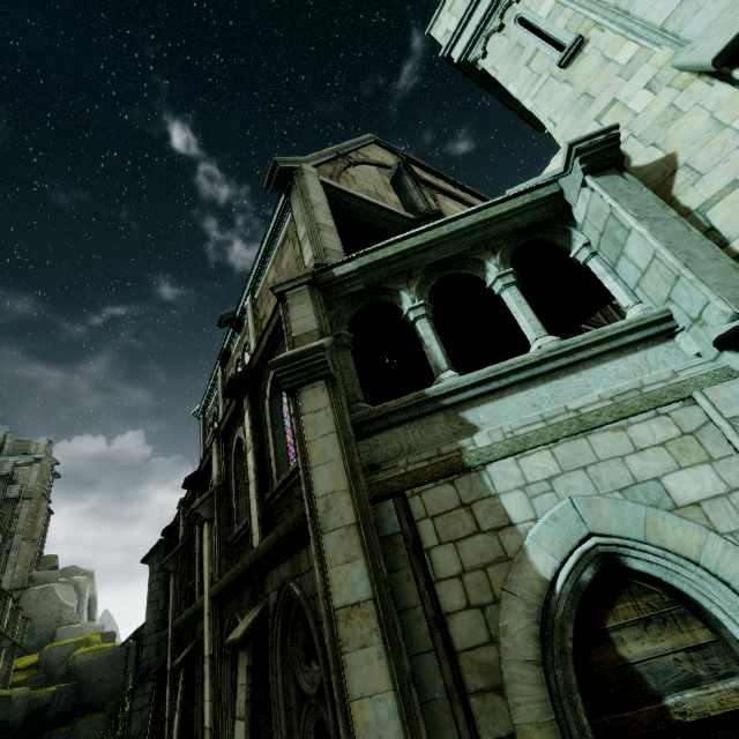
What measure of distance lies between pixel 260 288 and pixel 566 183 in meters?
9.43

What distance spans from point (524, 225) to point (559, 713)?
5.76 metres

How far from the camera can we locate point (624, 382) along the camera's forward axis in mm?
4277

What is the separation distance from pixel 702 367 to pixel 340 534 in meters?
4.31

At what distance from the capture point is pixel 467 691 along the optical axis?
3.15 metres

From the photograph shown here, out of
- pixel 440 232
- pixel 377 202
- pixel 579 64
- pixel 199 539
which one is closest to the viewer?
pixel 440 232

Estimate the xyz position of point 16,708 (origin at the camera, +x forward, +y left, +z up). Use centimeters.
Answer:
(2420, 2311, -2220)

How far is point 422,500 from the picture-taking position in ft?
13.1

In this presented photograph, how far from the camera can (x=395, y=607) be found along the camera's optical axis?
3.40 metres

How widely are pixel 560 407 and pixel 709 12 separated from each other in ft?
18.4

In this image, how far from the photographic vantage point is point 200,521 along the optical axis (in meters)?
8.16

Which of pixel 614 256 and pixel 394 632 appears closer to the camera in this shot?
pixel 394 632

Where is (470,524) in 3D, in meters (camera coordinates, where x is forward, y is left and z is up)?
(3.76, -1.03, -1.58)

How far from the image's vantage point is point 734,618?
2982mm

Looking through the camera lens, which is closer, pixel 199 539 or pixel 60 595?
pixel 199 539

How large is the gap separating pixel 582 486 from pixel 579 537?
0.49 m

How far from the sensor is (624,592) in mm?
3307

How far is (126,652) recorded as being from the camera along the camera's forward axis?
29250 millimetres

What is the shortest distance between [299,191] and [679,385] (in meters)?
9.02

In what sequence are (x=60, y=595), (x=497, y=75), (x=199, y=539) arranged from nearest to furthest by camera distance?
(x=497, y=75), (x=199, y=539), (x=60, y=595)

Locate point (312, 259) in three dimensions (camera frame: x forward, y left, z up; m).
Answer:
(8.36, 1.29, 2.49)

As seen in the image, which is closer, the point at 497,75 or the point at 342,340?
the point at 342,340

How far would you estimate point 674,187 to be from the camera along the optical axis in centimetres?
491
